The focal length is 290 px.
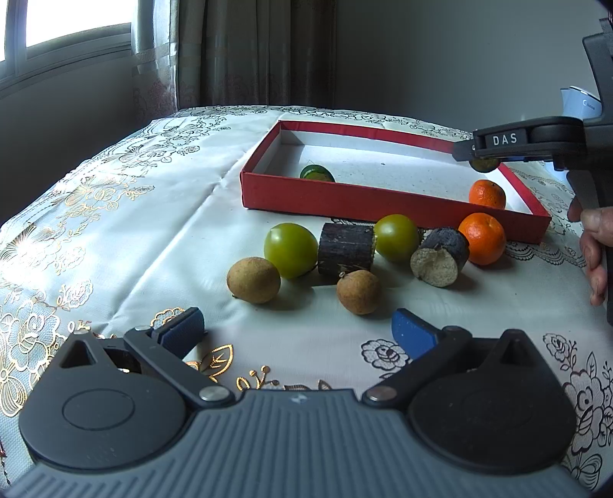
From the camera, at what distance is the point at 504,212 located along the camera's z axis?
0.652 ft

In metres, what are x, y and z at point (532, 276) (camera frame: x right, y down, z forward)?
(0.200, 0.028, 0.183)

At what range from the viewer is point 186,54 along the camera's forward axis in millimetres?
566

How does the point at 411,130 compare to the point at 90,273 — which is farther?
the point at 411,130

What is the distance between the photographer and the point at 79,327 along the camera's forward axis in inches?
5.11

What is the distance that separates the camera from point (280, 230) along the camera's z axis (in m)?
0.168

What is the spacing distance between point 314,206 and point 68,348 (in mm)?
194

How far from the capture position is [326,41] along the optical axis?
1045 mm

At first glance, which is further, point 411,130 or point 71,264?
point 411,130

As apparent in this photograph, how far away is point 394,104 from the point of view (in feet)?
3.554

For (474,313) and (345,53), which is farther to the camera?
(345,53)

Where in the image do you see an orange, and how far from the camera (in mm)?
(482, 238), 181 mm

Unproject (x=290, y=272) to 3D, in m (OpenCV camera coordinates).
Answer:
(-0.005, 0.017, 0.168)

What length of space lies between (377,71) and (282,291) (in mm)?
1219

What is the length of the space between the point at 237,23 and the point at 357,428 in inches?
35.59

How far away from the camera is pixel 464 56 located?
0.801 m

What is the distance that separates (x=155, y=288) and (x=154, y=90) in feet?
2.239

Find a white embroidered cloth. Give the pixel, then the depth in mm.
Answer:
[115,215], 231 mm

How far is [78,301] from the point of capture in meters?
0.146
